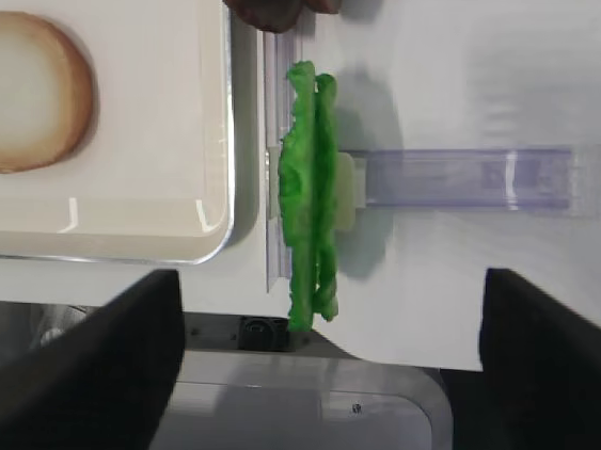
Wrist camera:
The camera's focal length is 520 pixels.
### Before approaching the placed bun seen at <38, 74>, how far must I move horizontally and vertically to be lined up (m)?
Left 0.17 metres; up 0.02 metres.

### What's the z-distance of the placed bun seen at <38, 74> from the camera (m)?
0.30 metres.

